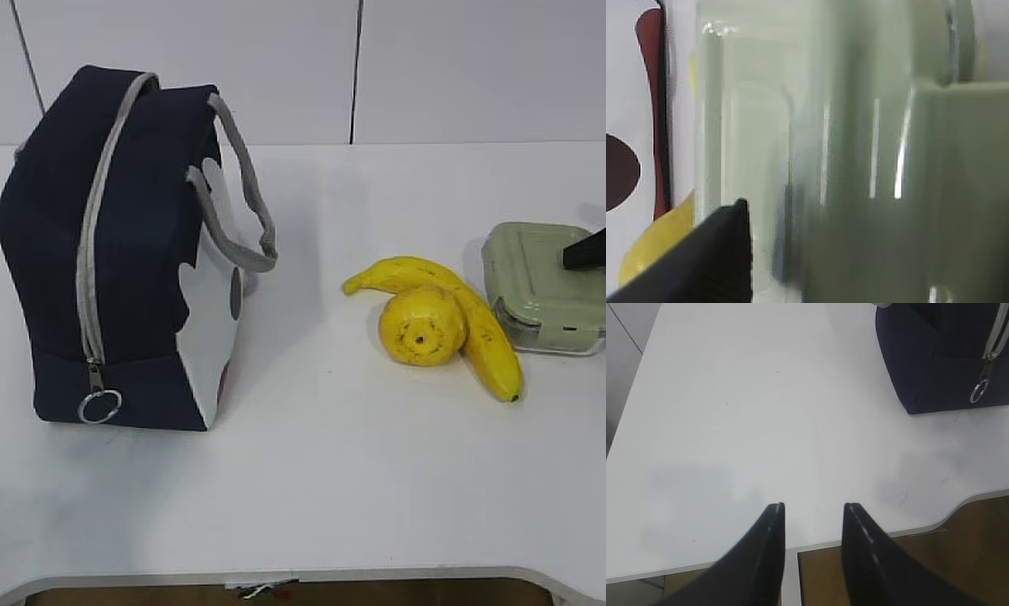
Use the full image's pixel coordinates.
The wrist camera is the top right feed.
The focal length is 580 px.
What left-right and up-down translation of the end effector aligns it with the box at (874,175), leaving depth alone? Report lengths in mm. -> The lateral and vertical move bringing the gripper in line with the box at (874,175) is 3 mm left and 26 mm up.
